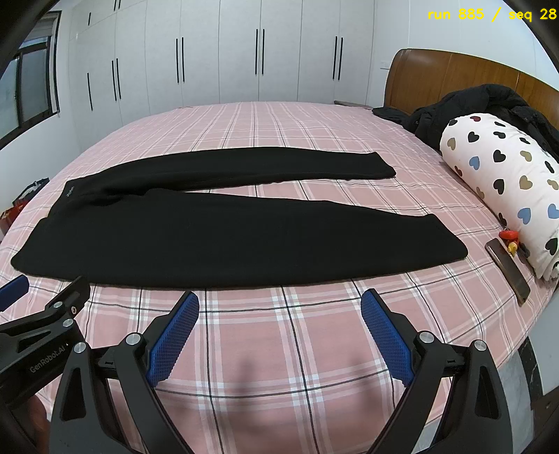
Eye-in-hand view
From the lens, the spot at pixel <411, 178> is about 46.3 centimetres away.
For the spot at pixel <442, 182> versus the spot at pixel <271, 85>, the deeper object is the spot at pixel <271, 85>.
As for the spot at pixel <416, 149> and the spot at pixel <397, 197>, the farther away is the spot at pixel <416, 149>.
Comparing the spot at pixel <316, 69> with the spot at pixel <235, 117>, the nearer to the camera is the spot at pixel <235, 117>.
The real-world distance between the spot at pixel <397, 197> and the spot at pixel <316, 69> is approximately 220.7 centimetres.
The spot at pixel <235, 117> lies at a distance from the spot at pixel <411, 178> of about 71.4 centimetres.
